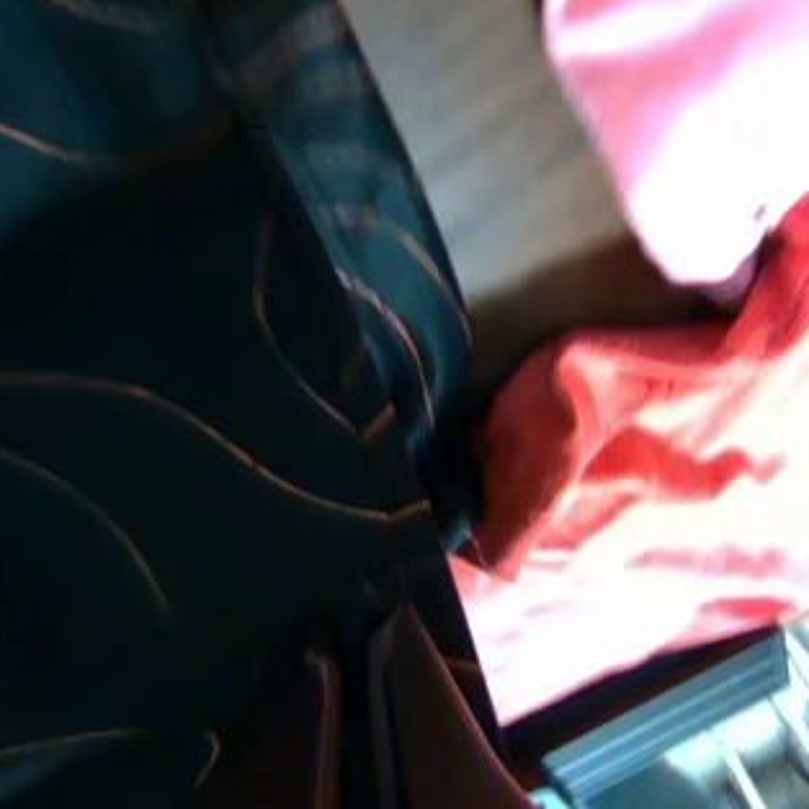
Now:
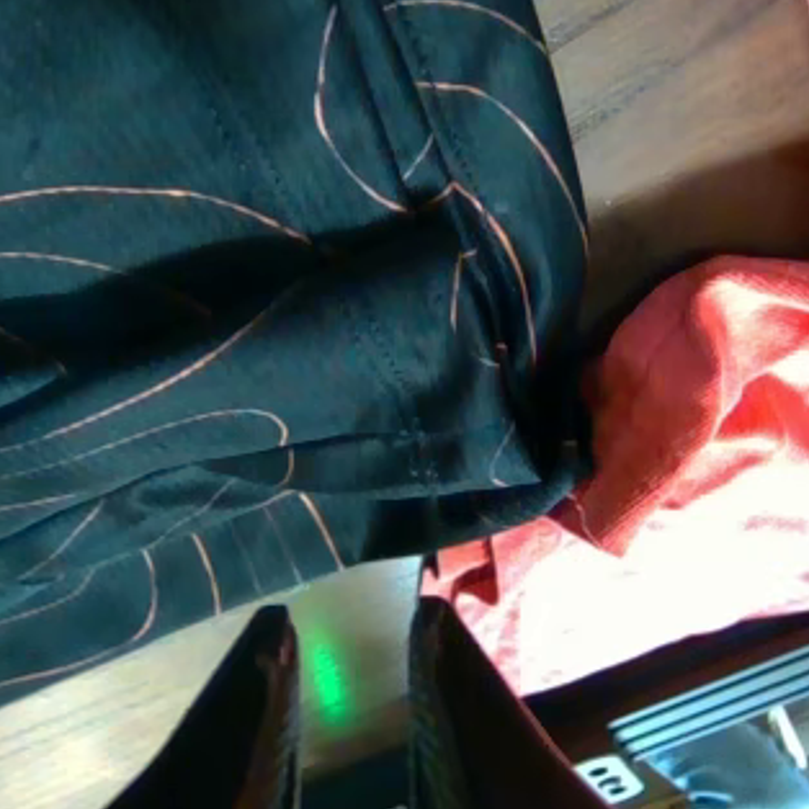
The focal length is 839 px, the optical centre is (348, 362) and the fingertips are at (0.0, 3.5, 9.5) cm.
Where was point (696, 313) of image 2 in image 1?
[557, 380]
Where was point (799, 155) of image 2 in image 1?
[619, 253]
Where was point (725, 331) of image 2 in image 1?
[585, 392]
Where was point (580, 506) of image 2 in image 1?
[476, 542]
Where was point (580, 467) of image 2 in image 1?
[474, 509]
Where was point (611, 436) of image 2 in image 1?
[499, 483]
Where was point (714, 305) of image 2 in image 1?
[572, 372]
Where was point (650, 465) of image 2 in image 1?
[528, 504]
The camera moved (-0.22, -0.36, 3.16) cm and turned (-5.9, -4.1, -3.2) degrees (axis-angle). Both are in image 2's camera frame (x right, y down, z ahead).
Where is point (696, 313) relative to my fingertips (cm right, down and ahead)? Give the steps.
Same point in image 1: (557, 380)
Lens distortion: small
With the camera's turn undone = (557, 380) rotated by (5.9, 4.1, 3.2) degrees = (624, 307)
Disparity in x = 624 - 696 = -72 px
Pixels from centre = 624 - 348 = 276 px
Depth = (focal length * move right - pixels from centre * move ahead) / disparity = (839 * (-0.22) - 276 * 3.16) / (-72) = (-184.58 - 872.16) / (-72) = -1056.74 / (-72) = 14.7 cm
Right of the camera = (x - centre x) * depth / focal length = (696 - 348) * 14.7 / 839 = 6.1 cm
Down from the camera = (y - centre y) * depth / focal length = (313 - 362) * 14.7 / 839 = -0.9 cm
From the fingertips = (right, down, depth) - fingertips = (6.1, -0.9, 14.7) - (0.0, 3.5, 9.5) = (6.1, -4.4, 5.2) cm
Would the fingertips close on that exact spot? no
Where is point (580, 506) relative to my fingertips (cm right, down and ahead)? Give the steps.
Same point in image 1: (476, 542)
Lens distortion: small
With the camera's turn undone = (476, 542) rotated by (5.9, 4.1, 3.2) degrees = (528, 463)
Disparity in x = 528 - 580 = -52 px
Pixels from centre = 528 - 348 = 180 px
Depth = (focal length * move right - pixels from centre * move ahead) / disparity = (839 * (-0.22) - 180 * 3.16) / (-52) = (-184.58 - 568.8) / (-52) = -753.38 / (-52) = 14.5 cm
Right of the camera = (x - centre x) * depth / focal length = (580 - 348) * 14.5 / 839 = 4.0 cm
Down from the camera = (y - centre y) * depth / focal length = (506 - 362) * 14.5 / 839 = 2.5 cm
From the fingertips = (right, down, depth) - fingertips = (4.0, 2.5, 14.5) - (0.0, 3.5, 9.5) = (4.0, -1.0, 5.0) cm
Would the fingertips close on that exact spot? no
